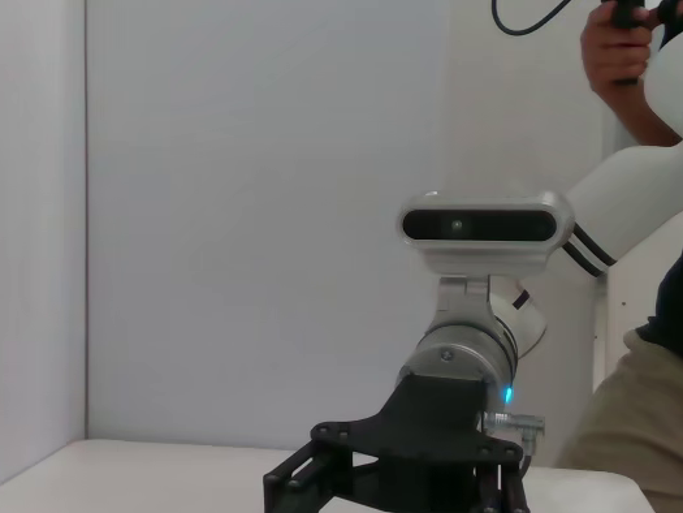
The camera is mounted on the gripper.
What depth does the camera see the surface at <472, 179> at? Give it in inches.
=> Approx. 56.5 in.
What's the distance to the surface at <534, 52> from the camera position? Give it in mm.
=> Approx. 1419 mm.
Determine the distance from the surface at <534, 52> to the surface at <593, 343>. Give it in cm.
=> Approx. 53.2 cm.
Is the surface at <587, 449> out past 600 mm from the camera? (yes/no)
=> Yes.
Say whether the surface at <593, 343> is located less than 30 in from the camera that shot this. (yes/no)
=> No.
